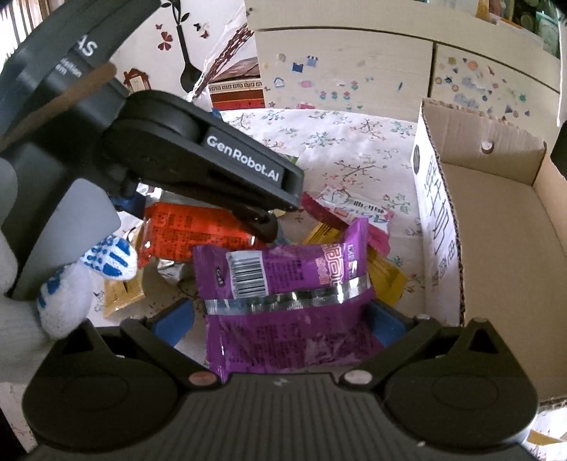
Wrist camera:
depth check: the open cardboard box seen at x=496, y=220 vs the purple packet seen at x=284, y=280, which is farther -> the open cardboard box
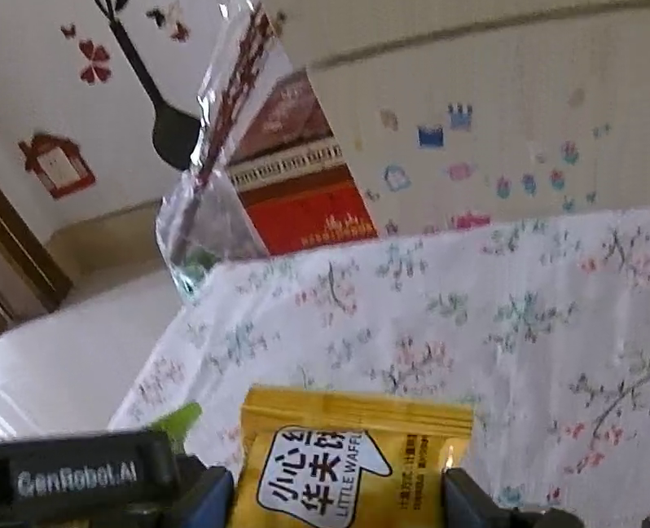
depth check: the tablecloth seen at x=506, y=320 vs the white speech-bubble label seen at x=313, y=480, which is farther -> the tablecloth
